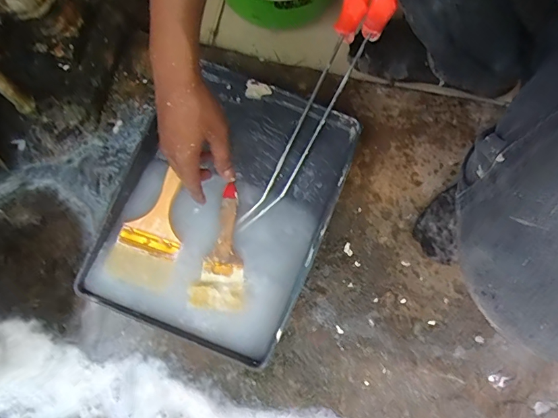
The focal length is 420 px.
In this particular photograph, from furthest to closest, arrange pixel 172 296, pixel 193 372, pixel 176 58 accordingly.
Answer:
1. pixel 193 372
2. pixel 172 296
3. pixel 176 58

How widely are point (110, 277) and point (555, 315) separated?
0.53 meters

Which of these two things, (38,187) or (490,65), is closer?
(490,65)

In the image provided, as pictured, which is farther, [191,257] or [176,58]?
[191,257]

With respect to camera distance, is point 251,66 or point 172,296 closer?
point 172,296

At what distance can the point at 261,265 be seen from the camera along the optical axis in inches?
22.89

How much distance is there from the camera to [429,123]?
64.4 cm

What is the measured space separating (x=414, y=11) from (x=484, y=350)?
0.47 metres

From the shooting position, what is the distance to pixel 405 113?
64.8cm

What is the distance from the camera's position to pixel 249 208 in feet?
1.96

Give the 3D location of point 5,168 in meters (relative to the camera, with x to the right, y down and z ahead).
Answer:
(-0.436, -0.064, 0.674)

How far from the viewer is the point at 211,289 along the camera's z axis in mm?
566

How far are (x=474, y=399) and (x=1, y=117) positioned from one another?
0.81 metres

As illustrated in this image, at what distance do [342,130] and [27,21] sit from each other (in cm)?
46.2

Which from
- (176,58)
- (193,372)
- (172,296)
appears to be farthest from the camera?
(193,372)

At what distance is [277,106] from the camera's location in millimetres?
602

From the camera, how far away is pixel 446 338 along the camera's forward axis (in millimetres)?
609

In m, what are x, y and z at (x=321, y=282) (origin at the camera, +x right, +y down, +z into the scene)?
(0.063, 0.107, 0.619)

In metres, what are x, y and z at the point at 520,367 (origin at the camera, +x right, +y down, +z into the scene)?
(0.345, 0.226, 0.605)

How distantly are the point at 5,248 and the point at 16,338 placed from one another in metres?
0.14

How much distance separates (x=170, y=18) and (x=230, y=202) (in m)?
0.26

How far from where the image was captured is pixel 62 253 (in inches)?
25.92

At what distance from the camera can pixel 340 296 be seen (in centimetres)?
61.8
